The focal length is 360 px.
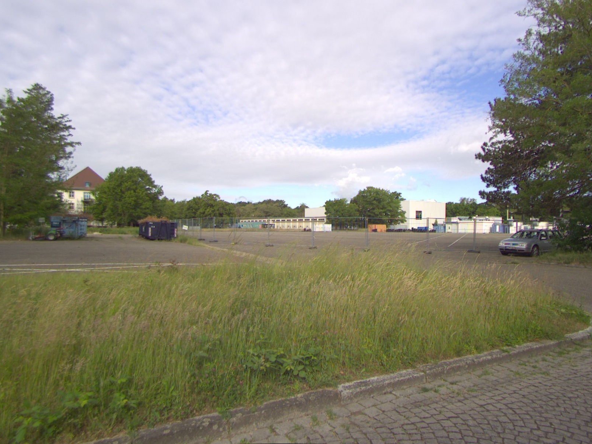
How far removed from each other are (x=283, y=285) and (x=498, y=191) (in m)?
22.6

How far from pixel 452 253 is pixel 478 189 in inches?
307

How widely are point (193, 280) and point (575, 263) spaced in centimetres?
1609

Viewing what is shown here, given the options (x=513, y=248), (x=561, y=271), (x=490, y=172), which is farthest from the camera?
(x=490, y=172)

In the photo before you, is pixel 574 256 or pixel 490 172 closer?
pixel 574 256

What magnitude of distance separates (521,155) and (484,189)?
318cm

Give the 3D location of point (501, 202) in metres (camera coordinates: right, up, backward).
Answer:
(13.28, 1.21, -24.00)

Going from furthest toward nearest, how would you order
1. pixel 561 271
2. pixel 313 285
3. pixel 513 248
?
1. pixel 513 248
2. pixel 561 271
3. pixel 313 285

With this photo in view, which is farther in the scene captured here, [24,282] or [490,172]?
[490,172]

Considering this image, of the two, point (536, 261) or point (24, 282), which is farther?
point (536, 261)

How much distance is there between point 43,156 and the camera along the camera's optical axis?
988 inches

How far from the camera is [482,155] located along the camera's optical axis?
83.8 feet

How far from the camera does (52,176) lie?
1053 inches

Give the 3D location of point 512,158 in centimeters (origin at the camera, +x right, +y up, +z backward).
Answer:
(1372, 384, -2361)

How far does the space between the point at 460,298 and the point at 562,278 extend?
735cm

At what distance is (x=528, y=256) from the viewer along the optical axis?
61.8ft

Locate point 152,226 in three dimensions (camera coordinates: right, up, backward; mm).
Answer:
(-12285, -385, -30890)

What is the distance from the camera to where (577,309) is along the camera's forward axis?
22.3 ft

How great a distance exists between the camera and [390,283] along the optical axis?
5591 mm

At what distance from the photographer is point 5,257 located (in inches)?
481

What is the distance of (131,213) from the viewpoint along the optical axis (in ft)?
240

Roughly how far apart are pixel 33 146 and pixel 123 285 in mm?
24764

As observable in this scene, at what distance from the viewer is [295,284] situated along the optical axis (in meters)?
5.62
